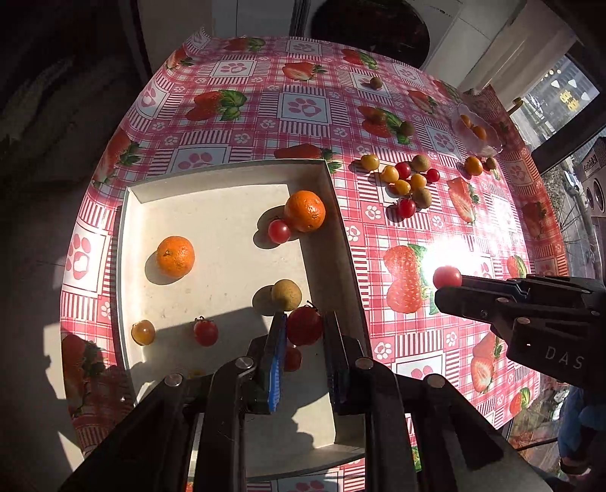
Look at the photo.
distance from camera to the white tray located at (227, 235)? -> 21.9 cm
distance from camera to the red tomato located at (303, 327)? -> 11.5 cm
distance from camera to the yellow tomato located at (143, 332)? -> 16.2 cm
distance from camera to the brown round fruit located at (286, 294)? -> 18.8 cm
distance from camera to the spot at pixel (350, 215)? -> 25.0 cm
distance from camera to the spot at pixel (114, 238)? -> 19.2 cm
